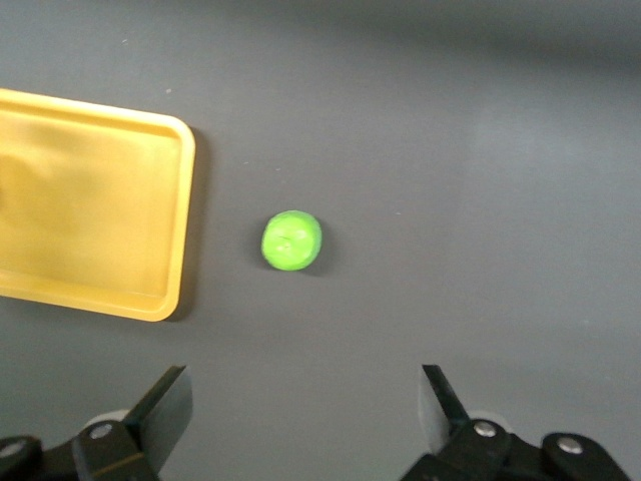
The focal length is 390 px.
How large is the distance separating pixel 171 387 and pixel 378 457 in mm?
513

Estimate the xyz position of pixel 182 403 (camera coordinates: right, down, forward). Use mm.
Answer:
(-53, 60, 144)

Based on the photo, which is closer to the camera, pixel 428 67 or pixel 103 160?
pixel 428 67

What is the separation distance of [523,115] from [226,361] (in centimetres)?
50.8

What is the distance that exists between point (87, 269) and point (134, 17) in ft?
1.100

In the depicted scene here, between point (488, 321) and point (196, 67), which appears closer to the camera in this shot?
point (196, 67)

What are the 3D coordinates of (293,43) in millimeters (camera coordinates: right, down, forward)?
(-36, -247, 479)

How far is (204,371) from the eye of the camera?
21.57 inches

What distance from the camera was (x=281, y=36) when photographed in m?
0.479

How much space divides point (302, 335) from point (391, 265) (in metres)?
0.154

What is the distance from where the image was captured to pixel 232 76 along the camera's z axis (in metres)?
0.488

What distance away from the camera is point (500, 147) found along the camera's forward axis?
48.7 centimetres

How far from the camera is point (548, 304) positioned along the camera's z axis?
513 millimetres

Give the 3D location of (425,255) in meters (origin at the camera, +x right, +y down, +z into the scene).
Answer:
(0.134, 0.017, 0.511)

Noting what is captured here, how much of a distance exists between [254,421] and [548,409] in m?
0.413

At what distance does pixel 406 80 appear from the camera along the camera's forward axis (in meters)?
0.480

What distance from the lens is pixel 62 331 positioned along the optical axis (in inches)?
21.59

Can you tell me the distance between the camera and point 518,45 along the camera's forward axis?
469 mm

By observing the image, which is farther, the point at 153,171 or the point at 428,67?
the point at 153,171

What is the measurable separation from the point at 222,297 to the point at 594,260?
1.626 ft

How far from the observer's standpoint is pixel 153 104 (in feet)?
1.632
